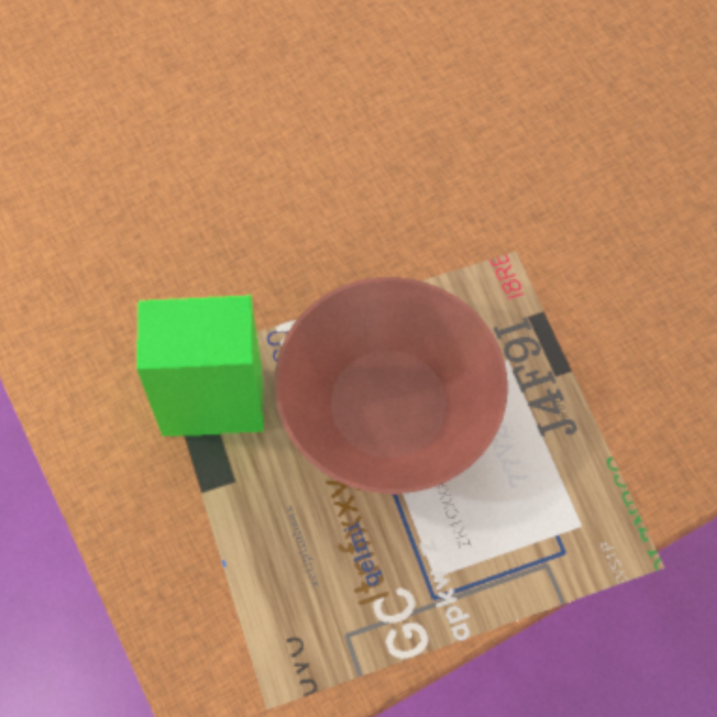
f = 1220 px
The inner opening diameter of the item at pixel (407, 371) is 6.0 inches.
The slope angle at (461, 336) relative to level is 50 deg.
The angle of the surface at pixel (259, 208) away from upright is 90 deg.
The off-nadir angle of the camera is 24 deg.
